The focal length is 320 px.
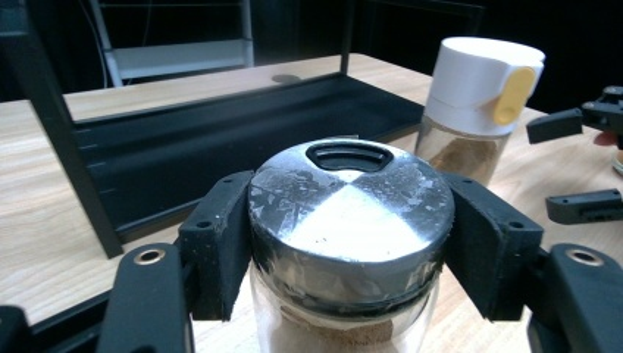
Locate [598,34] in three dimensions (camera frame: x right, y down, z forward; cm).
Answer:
(60.5, -30.0, 67.0)

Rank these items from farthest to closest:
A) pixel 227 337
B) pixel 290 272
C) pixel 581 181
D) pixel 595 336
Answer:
pixel 581 181 > pixel 227 337 > pixel 290 272 > pixel 595 336

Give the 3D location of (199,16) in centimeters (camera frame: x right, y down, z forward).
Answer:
(-66.3, -94.5, 187.4)

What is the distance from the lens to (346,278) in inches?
2.49

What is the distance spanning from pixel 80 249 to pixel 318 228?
0.684 feet

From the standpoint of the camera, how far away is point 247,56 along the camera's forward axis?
195.1 cm

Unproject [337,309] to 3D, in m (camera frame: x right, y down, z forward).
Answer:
(0.005, 0.028, 0.067)

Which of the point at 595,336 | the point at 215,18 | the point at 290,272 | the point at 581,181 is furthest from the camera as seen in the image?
the point at 215,18

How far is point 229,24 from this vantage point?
2005 millimetres

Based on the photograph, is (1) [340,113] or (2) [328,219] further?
(1) [340,113]

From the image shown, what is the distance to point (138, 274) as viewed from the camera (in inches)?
2.40

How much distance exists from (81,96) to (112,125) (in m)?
0.133

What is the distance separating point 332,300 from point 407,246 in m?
0.019

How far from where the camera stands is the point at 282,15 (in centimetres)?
209.3

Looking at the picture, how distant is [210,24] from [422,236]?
218.4 centimetres

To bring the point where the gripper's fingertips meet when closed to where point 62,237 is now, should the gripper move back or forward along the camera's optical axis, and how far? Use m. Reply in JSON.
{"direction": "forward", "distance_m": 0.100}

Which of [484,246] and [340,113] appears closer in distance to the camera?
[484,246]

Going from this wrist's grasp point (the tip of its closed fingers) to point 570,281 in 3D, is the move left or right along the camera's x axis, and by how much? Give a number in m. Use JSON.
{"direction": "right", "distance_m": 0.036}

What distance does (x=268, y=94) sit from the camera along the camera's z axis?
1.436 ft

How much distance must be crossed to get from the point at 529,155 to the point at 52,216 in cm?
46.5

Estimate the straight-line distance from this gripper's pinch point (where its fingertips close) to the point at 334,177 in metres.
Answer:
0.029

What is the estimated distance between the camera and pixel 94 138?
308mm

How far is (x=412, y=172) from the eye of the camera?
0.292 ft

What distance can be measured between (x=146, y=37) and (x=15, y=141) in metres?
1.728

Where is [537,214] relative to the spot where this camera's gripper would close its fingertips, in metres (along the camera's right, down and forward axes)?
(0.185, 0.024, 0.160)

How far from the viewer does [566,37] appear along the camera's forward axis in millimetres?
720
